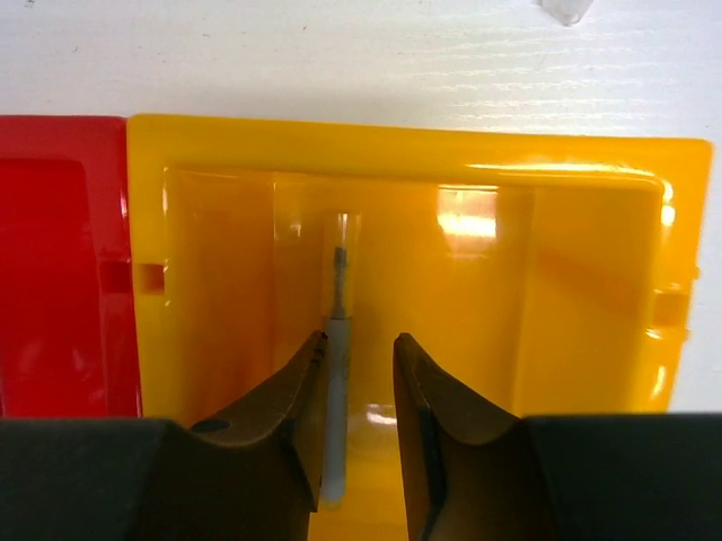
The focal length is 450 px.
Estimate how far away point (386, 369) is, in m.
0.18
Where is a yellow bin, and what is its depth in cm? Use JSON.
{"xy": [533, 256], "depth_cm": 15.7}
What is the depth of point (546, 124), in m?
0.16
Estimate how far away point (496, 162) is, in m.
0.09
